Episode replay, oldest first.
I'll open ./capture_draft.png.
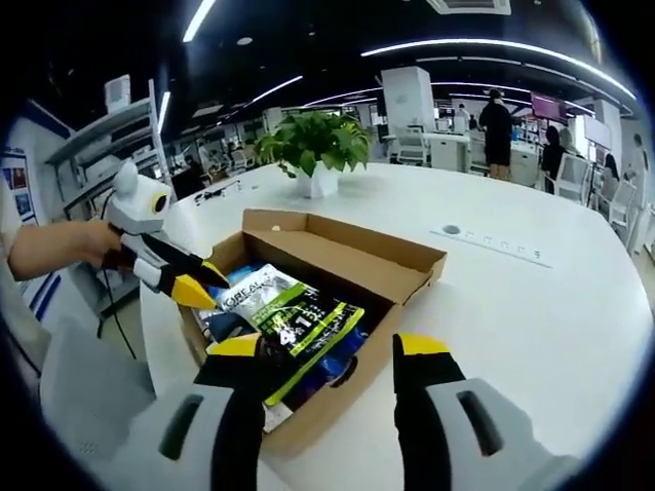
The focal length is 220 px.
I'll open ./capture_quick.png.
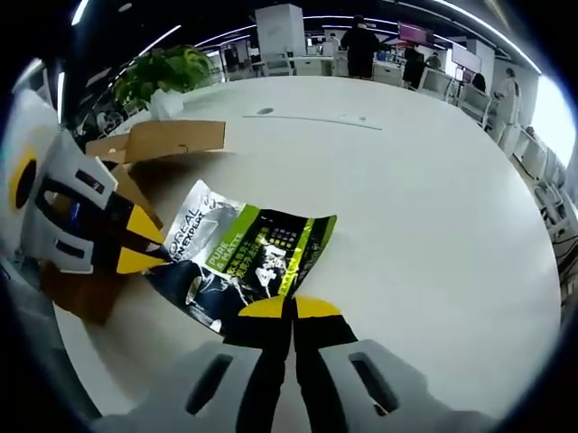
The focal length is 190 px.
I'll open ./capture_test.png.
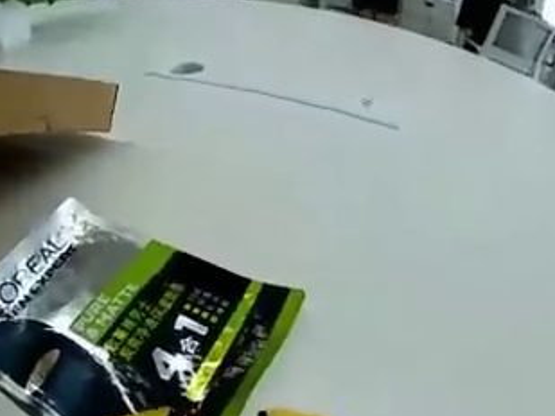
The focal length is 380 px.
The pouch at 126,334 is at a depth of 16 cm.
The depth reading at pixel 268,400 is 15 cm.
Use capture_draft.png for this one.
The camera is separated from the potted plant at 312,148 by 59 cm.
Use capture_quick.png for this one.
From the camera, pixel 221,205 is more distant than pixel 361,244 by 4 cm.
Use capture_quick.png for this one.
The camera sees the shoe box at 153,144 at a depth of 14 cm.
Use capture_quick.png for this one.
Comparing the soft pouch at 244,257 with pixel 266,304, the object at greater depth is the soft pouch at 244,257.
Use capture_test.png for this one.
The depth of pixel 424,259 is 23 cm.
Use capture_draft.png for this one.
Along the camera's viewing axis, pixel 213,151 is 529 cm out.
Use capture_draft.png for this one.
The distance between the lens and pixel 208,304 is 18 cm.
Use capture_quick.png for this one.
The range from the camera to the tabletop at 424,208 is 16 cm.
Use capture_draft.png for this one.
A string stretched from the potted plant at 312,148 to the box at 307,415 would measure 62 cm.
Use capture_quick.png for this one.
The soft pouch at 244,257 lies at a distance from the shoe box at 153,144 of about 14 cm.
